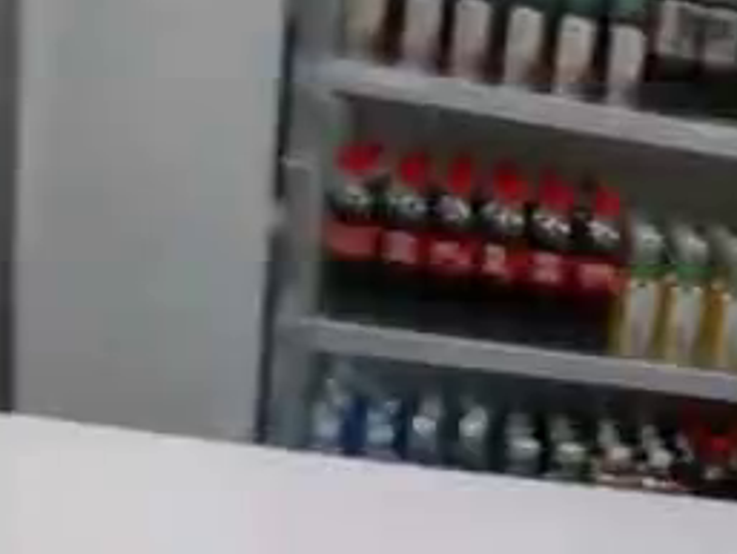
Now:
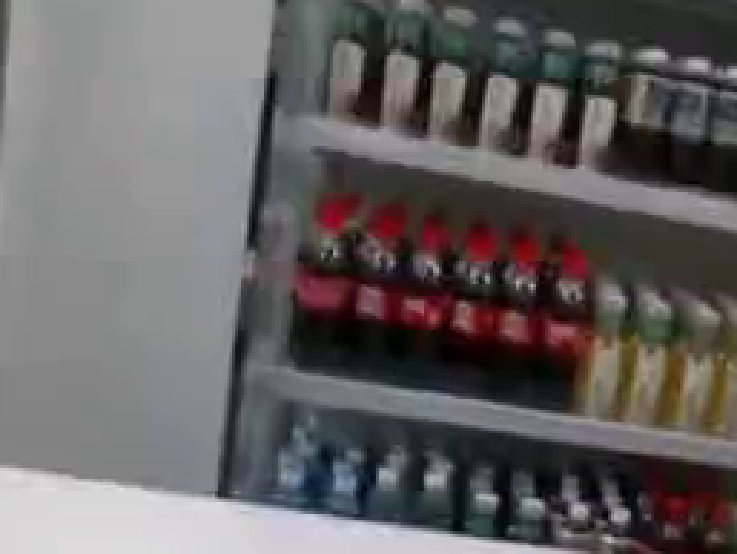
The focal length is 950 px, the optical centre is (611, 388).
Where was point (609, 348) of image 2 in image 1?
[644, 289]
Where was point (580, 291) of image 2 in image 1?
[614, 231]
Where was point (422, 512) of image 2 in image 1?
[459, 459]
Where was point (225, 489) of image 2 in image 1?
[259, 439]
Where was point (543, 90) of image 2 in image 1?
[569, 22]
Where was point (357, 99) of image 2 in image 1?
[377, 36]
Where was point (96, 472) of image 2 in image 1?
[133, 429]
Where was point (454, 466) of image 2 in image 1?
[491, 413]
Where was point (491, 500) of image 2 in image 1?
[529, 446]
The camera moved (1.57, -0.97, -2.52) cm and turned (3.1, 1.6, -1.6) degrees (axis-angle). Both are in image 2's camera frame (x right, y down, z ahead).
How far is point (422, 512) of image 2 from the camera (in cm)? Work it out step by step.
Match in image 1: (459, 459)
Lens distortion: small
Without the rotation = (459, 459) rotated by (-3.1, -1.6, 1.6) degrees = (428, 507)
Shift in x = 428 - 422 = 6 px, too small to triangulate
Estimated depth ~ 142.2 cm
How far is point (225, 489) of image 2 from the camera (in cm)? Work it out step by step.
Match in image 1: (259, 439)
Lens distortion: small
Without the rotation = (259, 439) rotated by (-3.1, -1.6, 1.6) degrees = (225, 481)
Shift in y = 481 - 489 = -8 px, too small to triangulate
Estimated depth ~ 129.1 cm
